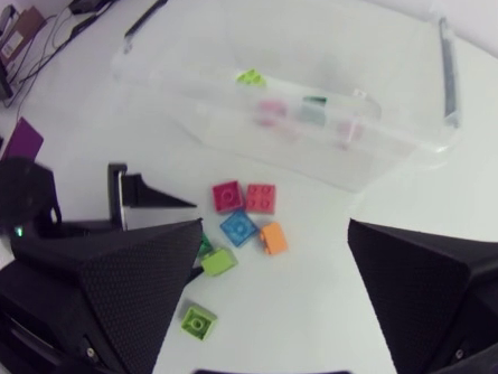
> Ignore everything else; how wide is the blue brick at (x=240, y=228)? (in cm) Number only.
3.0
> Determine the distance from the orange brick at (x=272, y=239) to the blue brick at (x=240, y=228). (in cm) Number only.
4.1
